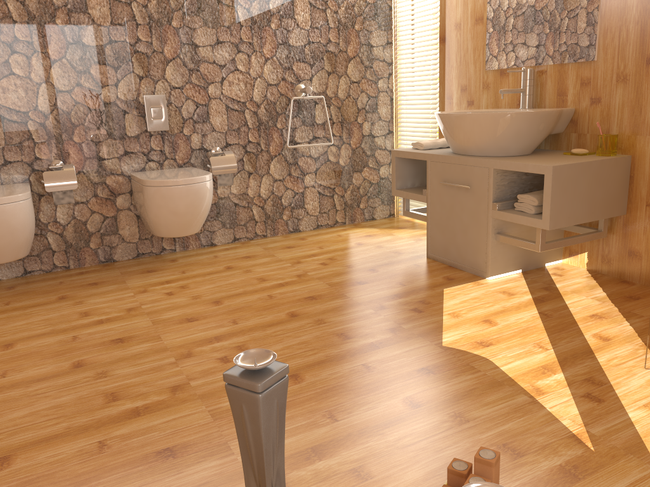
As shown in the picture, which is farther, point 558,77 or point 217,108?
point 217,108

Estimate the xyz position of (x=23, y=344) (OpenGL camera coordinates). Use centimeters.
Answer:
(-117, -39, -219)

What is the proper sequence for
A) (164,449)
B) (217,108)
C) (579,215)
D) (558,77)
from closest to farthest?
(164,449)
(579,215)
(558,77)
(217,108)

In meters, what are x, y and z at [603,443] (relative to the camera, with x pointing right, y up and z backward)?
(0.70, -0.50, -1.42)

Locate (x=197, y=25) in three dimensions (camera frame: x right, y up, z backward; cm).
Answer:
(-73, 125, -321)

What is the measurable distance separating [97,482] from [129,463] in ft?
0.28

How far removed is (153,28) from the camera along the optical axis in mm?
3107

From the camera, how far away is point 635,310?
2.24 metres

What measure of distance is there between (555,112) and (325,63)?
160cm

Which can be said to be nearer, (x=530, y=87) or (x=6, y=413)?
(x=6, y=413)

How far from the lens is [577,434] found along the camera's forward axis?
146cm

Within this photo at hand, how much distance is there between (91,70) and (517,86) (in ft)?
7.44

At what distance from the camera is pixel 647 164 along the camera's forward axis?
2.42 meters

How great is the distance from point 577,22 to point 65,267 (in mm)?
2913

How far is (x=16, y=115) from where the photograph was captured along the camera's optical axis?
2883mm

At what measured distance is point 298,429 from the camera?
154 centimetres

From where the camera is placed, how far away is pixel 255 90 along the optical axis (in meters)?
3.45

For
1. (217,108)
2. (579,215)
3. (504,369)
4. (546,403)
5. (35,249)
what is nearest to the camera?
(546,403)

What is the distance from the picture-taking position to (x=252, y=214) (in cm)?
360

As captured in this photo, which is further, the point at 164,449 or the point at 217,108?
the point at 217,108

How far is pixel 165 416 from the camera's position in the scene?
1.63 metres

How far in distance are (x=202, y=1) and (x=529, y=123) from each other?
1.94 metres

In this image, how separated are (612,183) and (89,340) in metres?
2.28
